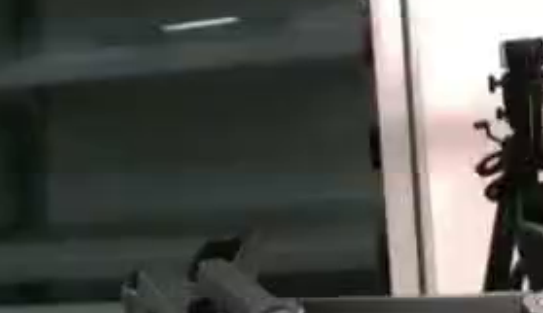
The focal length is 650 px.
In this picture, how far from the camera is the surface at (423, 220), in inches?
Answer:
Somewhere near 56.1 in.
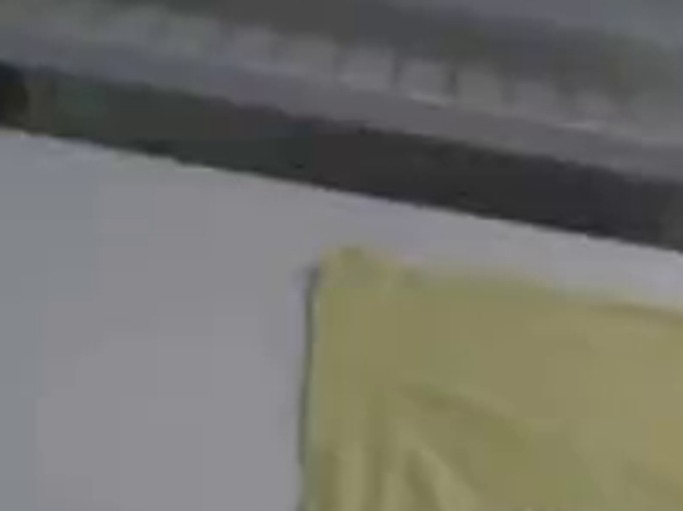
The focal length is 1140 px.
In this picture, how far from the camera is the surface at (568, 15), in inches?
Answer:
Somewhere near 54.1 in.
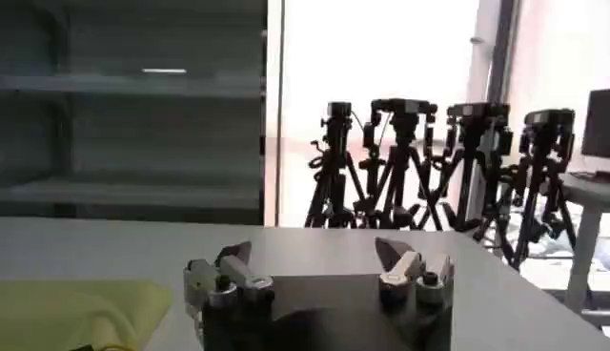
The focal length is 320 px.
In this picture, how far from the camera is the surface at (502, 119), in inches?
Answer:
Somewhere near 42.1 in.
